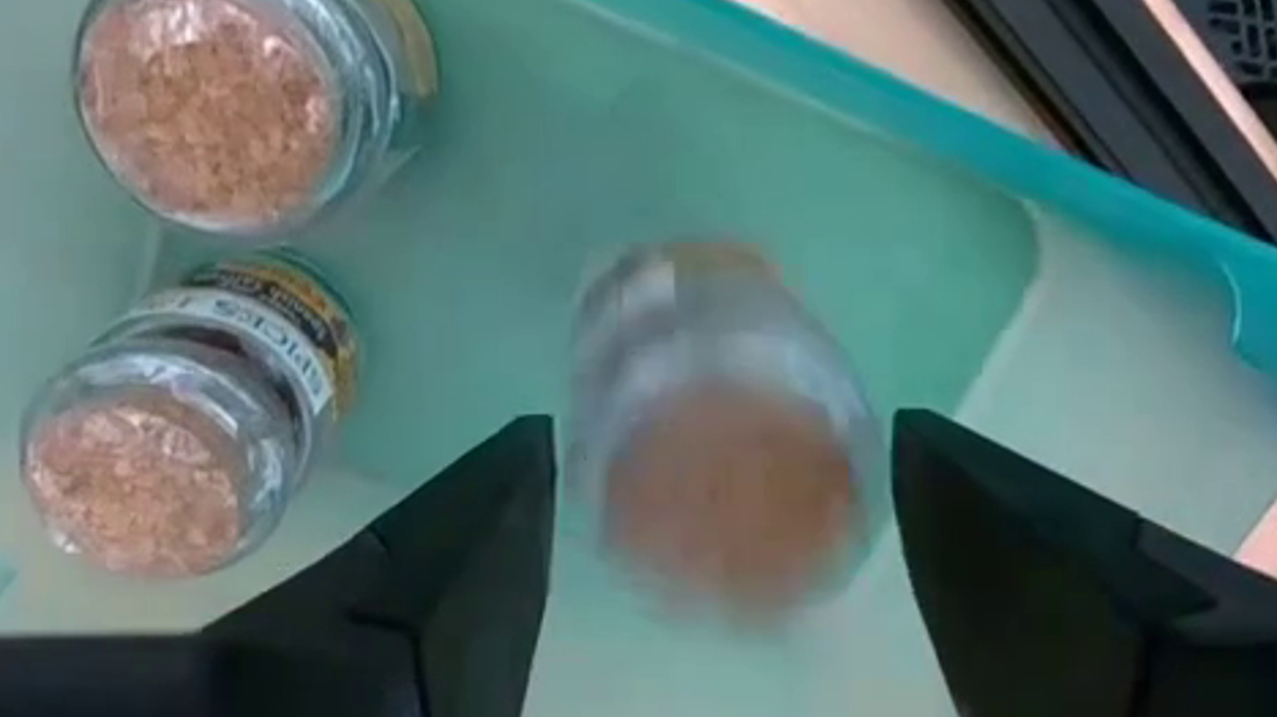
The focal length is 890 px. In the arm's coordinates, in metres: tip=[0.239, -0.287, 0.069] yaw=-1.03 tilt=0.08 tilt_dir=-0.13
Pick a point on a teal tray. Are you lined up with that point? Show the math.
Teal tray: pixel (574, 107)
Where the gripper would land: (718, 448)
Offset right in the picture: about -0.017 m
Offset up in the picture: about 0.035 m
Picture right, in the arm's axes = (cos(yaw), sin(yaw)) = (cos(-1.03), sin(-1.03)) = (0.515, -0.857)
Picture up, in the arm's axes = (-sin(yaw), cos(yaw)) = (0.857, 0.515)
Move = offset right * picture right + offset up * picture up = -0.017 * (0.515, -0.857) + 0.035 * (0.857, 0.515) = (0.021, 0.033) m
Goal = tip + move = (0.239, -0.287) + (0.021, 0.033) = (0.260, -0.254) m
Distance to move = sqrt(0.021^2 + 0.033^2) = 0.039 m
Lined up (within 0.02 m)? 0.039 >= 0.02, so no
